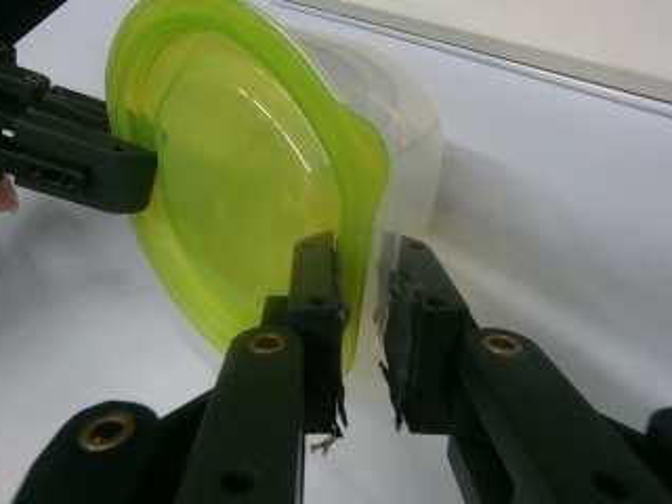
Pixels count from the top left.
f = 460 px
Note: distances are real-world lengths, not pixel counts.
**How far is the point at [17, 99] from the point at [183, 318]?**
The point at [17, 99] and the point at [183, 318] are 3.9 inches apart.

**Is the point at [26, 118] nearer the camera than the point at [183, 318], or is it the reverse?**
Comparing how far the point at [26, 118] and the point at [183, 318] are from the camera, the nearer is the point at [26, 118].

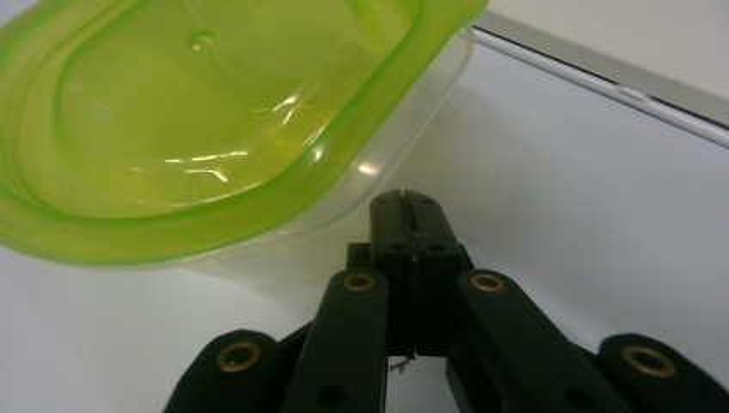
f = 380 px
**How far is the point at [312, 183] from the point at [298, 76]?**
The point at [312, 183] and the point at [298, 76] are 2.3 inches apart.

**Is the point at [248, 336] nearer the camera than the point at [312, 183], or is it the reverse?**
Comparing how far the point at [248, 336] and the point at [312, 183] are from the camera, the nearer is the point at [248, 336].

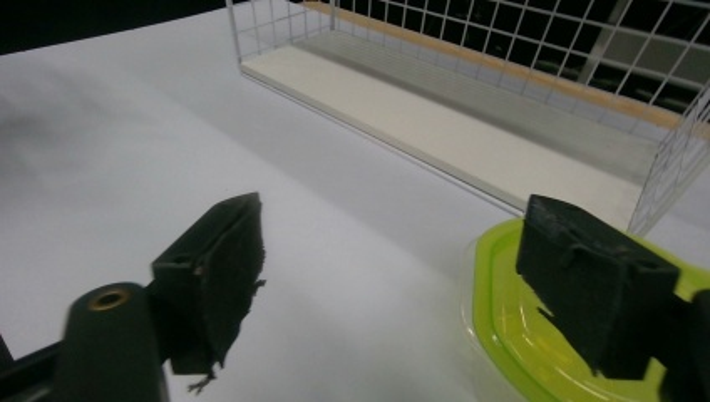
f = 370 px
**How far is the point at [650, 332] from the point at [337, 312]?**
The point at [650, 332] and the point at [337, 312] are 6.2 inches apart.

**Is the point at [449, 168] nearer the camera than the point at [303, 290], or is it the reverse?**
Comparing how far the point at [449, 168] and the point at [303, 290] are from the camera, the nearer is the point at [303, 290].

